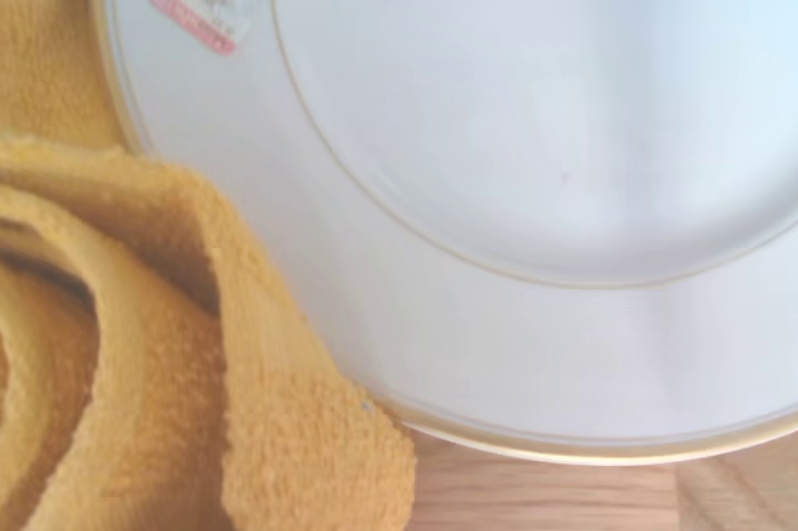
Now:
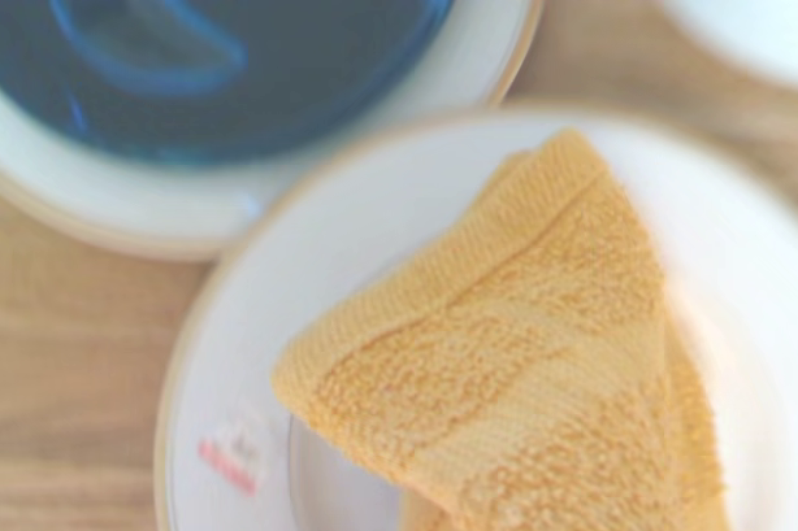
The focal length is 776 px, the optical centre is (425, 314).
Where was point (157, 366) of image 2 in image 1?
out of view
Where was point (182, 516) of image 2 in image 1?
[146, 76]
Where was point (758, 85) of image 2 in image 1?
out of view
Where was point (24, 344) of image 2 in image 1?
out of view
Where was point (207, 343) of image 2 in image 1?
out of view
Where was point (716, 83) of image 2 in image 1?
out of view
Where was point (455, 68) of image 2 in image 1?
out of view
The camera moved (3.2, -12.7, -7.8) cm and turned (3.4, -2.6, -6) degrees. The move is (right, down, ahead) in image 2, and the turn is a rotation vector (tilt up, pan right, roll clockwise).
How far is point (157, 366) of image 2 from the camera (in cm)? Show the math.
Same point in image 1: out of view, so can't triangulate
Depth ≈ 30.5 cm
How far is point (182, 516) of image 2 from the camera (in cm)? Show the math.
Same point in image 1: (146, 76)
Lens distortion: small
Without the rotation = (146, 76) rotated by (-3.4, 2.6, 6) degrees = (213, 103)
Parallax in y = 103 - 516 = -413 px
Pixels from centre = 103 - 314 = -211 px
Depth = (focal length * move down - pixels from centre * move ahead) / parallax = (776 * (-12.7) - (-211) * (-7.8)) / (-413) = (-9855.2 - 1645.8) / (-413) = -11501 / (-413) = 27.8 cm
